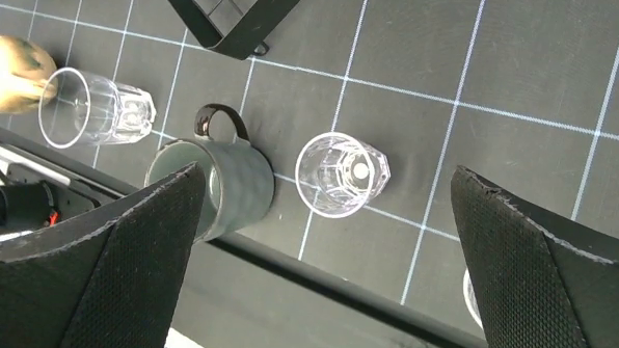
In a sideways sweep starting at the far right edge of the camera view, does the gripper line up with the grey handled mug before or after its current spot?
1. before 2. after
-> 2.
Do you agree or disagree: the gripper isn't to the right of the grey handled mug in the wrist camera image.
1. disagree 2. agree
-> 1.
